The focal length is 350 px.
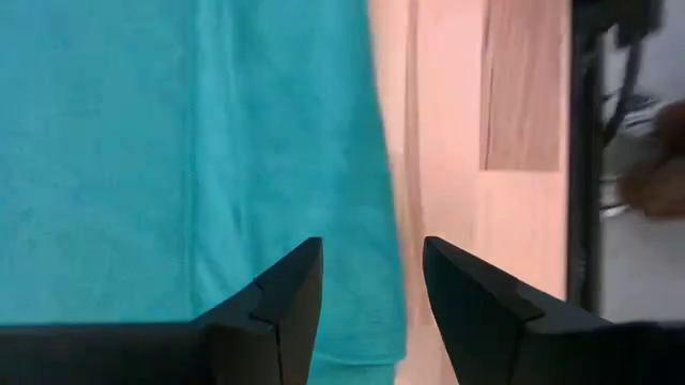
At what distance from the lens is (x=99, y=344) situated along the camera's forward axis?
35mm

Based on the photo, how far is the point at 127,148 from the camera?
212 mm

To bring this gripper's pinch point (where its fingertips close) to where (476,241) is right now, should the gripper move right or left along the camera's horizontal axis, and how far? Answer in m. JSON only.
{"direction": "right", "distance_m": 0.069}

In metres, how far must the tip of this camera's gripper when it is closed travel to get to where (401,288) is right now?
0.106

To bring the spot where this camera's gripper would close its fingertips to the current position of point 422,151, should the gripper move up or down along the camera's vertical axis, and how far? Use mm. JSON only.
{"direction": "up", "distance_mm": 46}

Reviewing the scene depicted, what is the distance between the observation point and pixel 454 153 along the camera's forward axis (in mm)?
211

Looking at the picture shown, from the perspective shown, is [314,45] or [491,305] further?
[314,45]

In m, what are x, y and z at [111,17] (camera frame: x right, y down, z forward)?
(-0.145, -0.111, 0.213)

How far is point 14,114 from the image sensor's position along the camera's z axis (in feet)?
0.697

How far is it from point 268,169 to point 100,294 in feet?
0.427

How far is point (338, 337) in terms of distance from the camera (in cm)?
20.2

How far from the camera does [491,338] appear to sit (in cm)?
6.8

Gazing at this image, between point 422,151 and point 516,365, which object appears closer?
point 516,365

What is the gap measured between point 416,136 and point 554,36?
0.341ft

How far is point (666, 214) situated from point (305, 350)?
229mm

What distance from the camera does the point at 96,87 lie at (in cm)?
21.2

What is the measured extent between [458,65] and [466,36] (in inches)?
0.73

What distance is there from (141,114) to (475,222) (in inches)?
8.46

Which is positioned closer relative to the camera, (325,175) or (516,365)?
(516,365)

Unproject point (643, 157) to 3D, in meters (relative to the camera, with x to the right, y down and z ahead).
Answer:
(0.175, -0.022, 0.201)

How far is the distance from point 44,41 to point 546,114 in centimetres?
31.2

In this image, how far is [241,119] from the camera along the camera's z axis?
20.9 cm

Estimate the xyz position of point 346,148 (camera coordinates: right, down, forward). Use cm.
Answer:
(0.1, -2.9, 20.8)

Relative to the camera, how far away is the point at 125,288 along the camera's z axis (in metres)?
0.211

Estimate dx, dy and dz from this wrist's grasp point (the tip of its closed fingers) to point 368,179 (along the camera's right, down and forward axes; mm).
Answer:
(4, -29, 97)
